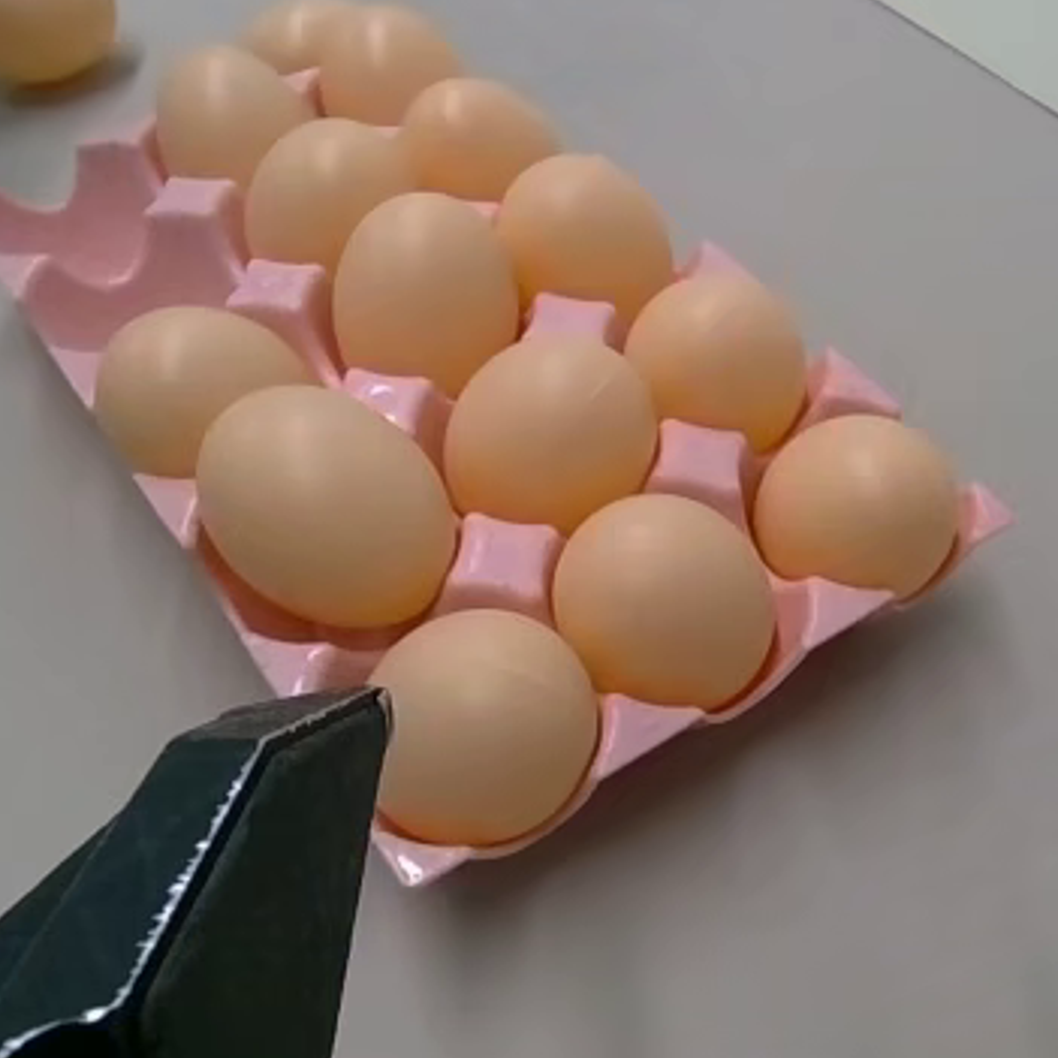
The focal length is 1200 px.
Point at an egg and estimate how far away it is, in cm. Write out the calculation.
Location: (495, 712)
Edges: (481, 609), (492, 841)
Apparent size = √((492 - 481)² + (841 - 609)²) = 232 px
Real size ≈ 3.8 cm
Distance = focal length · real size / apparent size = 1200 · 3.8 / 232 = 19.7 cm
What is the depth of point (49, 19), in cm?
35.3
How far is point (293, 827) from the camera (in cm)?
7.6
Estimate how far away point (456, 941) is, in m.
0.205
